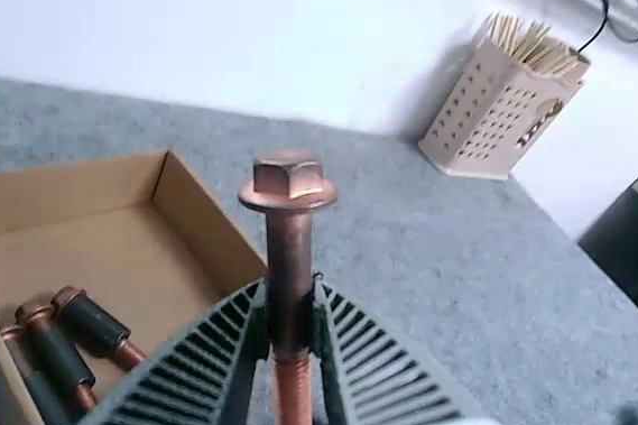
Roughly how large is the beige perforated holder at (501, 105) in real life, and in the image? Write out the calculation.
Real span ≈ 15.2 cm
Edge pixels: (462, 176), (528, 69)
Apparent span = √((528 − 462)² + (176 − 69)²) = 126 px
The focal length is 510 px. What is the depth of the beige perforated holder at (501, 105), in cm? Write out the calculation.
Depth = focal length × real span ÷ apparent span = 510 × 15.2 ÷ 126 = 61.5 cm
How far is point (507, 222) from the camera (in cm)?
62.3
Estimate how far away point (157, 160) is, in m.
0.364
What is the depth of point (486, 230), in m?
0.586
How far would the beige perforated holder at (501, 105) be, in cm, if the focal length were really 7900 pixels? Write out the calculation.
Depth = focal length × real span ÷ apparent span = 7900 × 15.2 ÷ 126 = 953.0 cm
